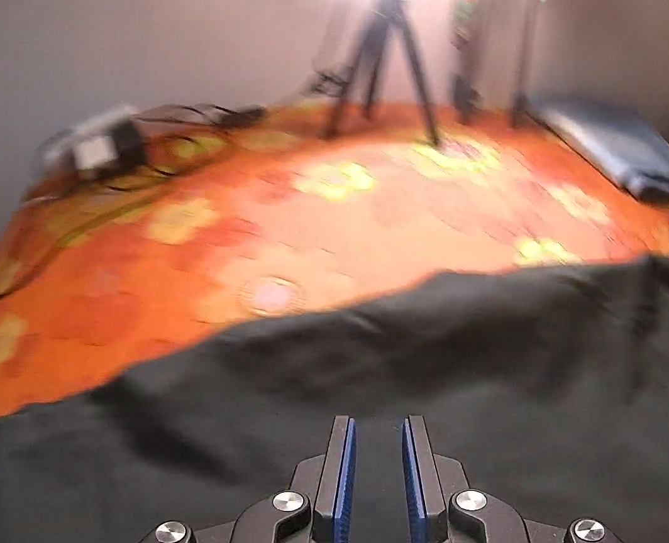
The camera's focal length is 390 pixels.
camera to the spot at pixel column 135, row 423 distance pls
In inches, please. The spot at pixel column 135, row 423 sits about 7.0 inches away.
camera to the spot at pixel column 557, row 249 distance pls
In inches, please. The spot at pixel column 557, row 249 sits about 11.4 inches away.
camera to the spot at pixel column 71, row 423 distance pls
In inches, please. The spot at pixel column 71, row 423 sits about 7.0 inches away.
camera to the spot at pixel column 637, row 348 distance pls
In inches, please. The spot at pixel column 637, row 348 sits about 7.3 inches away.
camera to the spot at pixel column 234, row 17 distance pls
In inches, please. The spot at pixel column 234, row 17 sits about 16.4 inches away.
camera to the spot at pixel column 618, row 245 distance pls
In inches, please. The spot at pixel column 618, row 245 sits about 11.8 inches away.
